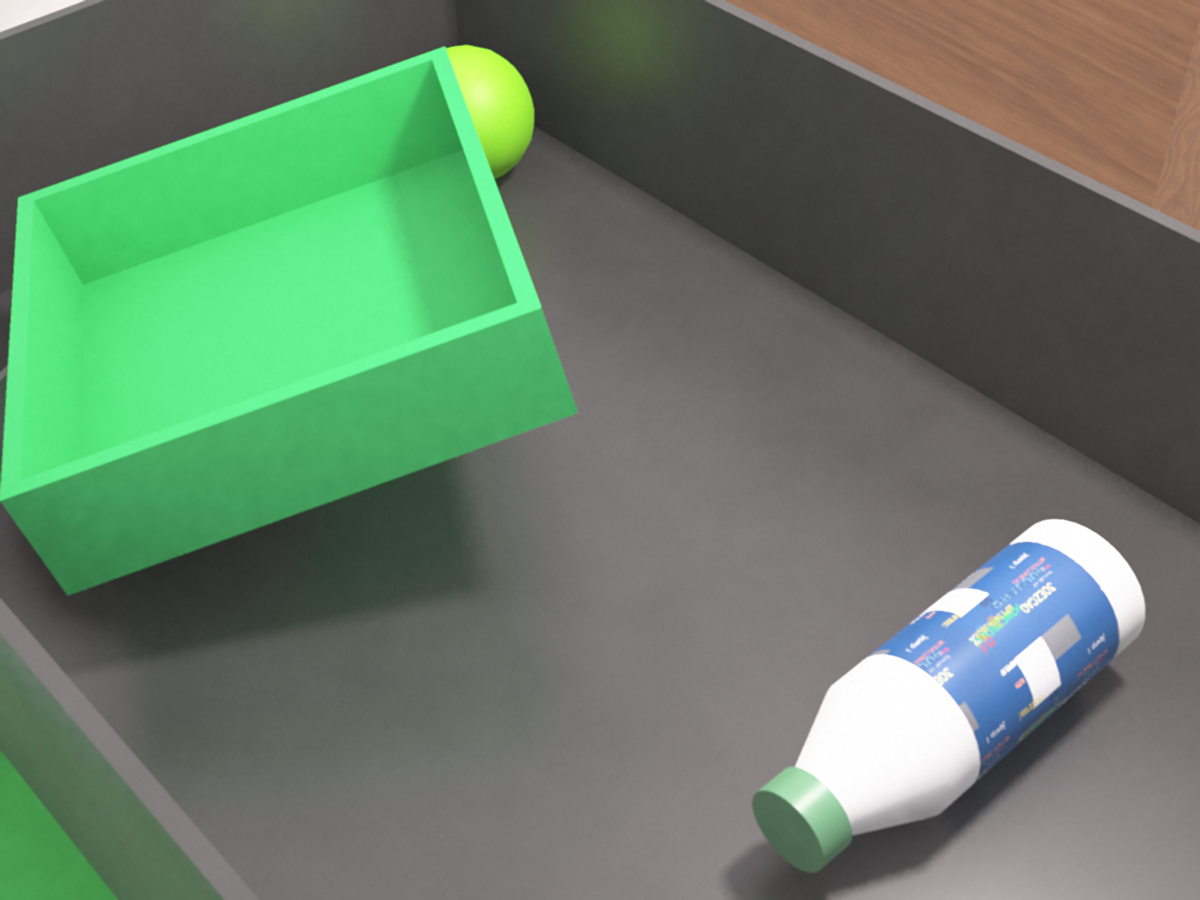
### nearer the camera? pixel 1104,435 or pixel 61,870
pixel 61,870

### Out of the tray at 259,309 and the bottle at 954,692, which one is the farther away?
tray

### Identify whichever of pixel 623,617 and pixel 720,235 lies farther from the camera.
pixel 720,235

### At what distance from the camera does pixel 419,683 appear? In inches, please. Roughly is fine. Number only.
23

